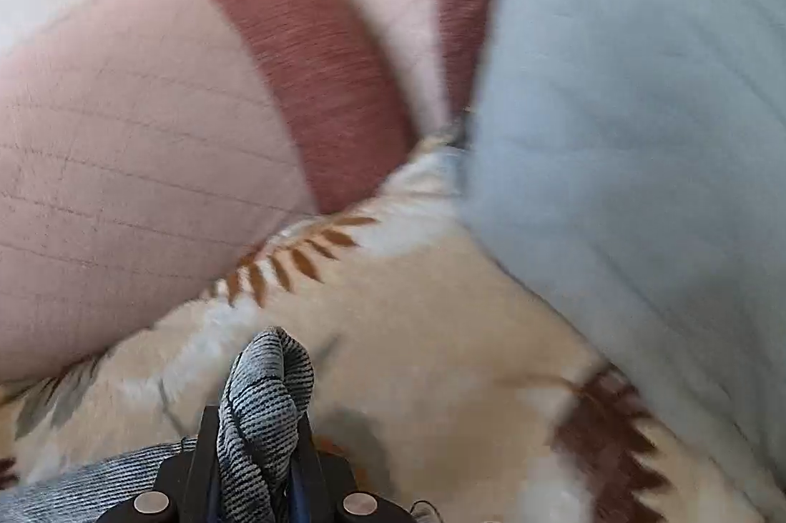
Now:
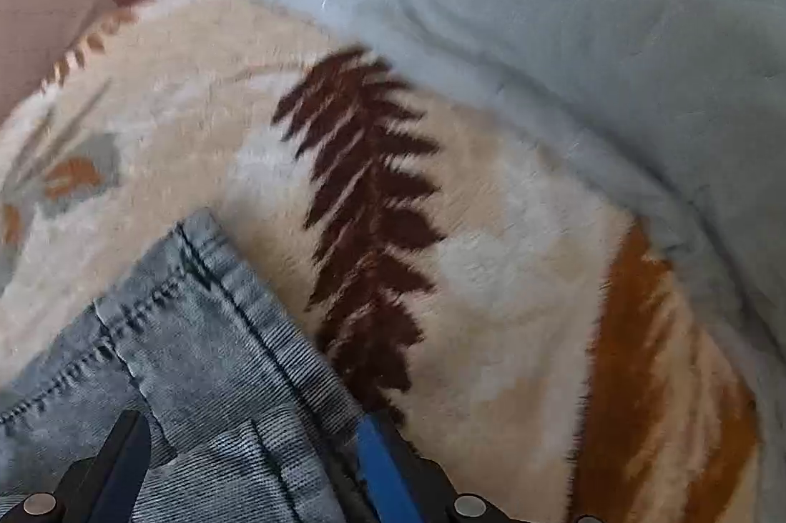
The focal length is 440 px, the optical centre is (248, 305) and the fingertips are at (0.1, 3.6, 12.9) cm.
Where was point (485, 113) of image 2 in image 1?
[700, 452]
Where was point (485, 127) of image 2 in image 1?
[697, 463]
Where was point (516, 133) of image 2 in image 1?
[714, 466]
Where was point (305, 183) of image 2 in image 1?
[581, 519]
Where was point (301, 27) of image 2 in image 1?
[560, 328]
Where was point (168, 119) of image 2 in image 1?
[441, 429]
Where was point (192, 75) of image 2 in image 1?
[454, 366]
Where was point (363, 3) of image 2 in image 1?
[639, 333]
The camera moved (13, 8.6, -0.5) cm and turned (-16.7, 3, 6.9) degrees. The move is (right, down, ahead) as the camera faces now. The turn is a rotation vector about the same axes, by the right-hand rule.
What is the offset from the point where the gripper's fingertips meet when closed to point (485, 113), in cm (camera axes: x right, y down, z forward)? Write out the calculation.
In image 1: (700, 452)
Lens distortion: too large to triangulate
Depth by eye ≈ 14.3 cm
Right of the camera ≈ 9.3 cm
Down from the camera ≈ -7.5 cm
From the fingertips = (right, down, depth) - fingertips = (9.3, -7.5, 14.3) - (0.1, 3.6, 12.9) = (9.2, -11.1, 1.4) cm
Between the fingers? no
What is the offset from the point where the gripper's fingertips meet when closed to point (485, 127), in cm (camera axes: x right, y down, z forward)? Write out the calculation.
In image 1: (697, 463)
Lens distortion: too large to triangulate
Depth by eye ≈ 14.7 cm
Right of the camera ≈ 9.5 cm
Down from the camera ≈ -7.1 cm
From the fingertips = (right, down, depth) - fingertips = (9.5, -7.1, 14.7) - (0.1, 3.6, 12.9) = (9.4, -10.7, 1.8) cm
Between the fingers? no
